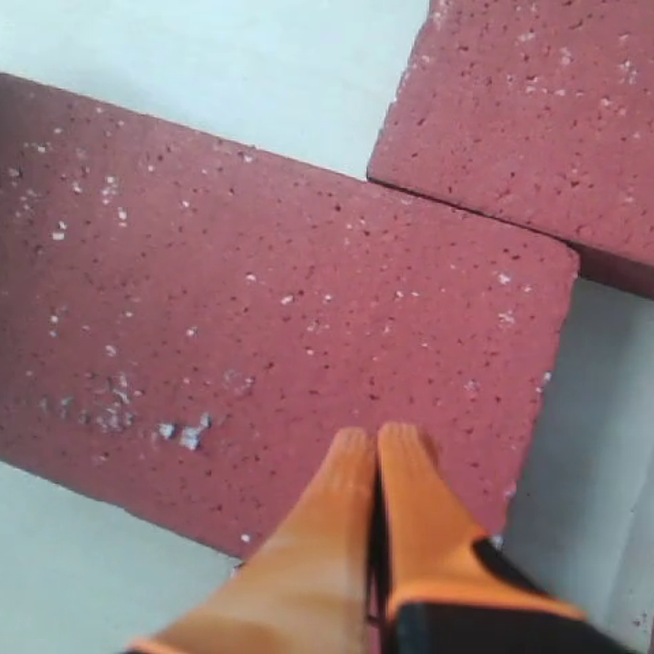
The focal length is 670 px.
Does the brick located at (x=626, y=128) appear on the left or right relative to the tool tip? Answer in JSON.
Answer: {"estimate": "right"}
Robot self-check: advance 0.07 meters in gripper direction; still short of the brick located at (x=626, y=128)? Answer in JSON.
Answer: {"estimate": true}
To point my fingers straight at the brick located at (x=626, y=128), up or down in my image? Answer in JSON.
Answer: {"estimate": "up"}
